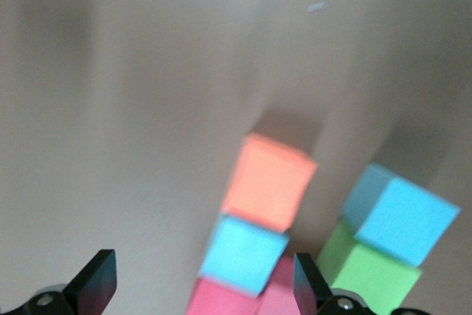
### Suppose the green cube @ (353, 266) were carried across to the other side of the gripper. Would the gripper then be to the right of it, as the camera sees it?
yes

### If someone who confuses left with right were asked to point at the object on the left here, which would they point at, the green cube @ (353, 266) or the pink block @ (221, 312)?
the green cube

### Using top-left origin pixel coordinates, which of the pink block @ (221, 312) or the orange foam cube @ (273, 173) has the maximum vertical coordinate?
the pink block

